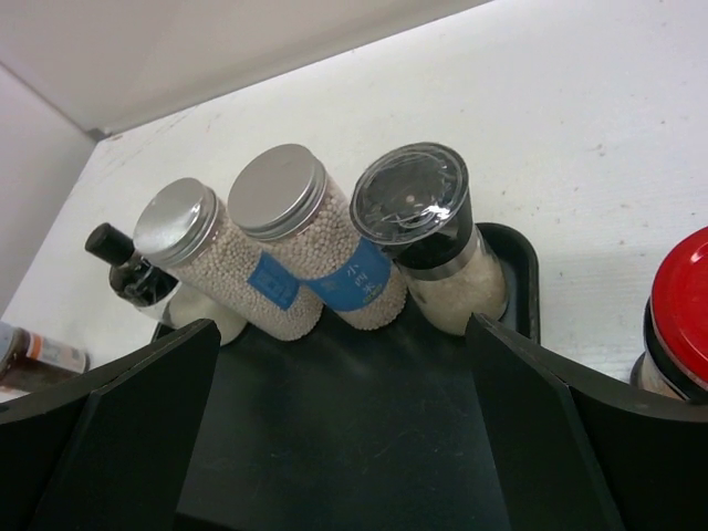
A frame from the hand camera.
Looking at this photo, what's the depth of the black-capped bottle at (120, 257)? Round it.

Somewhere near 31 cm.

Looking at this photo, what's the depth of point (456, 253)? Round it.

Somewhere near 23 cm.

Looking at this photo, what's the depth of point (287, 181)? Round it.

Somewhere near 23 cm.

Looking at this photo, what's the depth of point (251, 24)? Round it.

Somewhere near 58 cm.

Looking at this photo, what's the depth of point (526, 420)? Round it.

Somewhere near 10 cm.

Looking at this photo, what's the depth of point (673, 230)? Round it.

Somewhere near 28 cm.

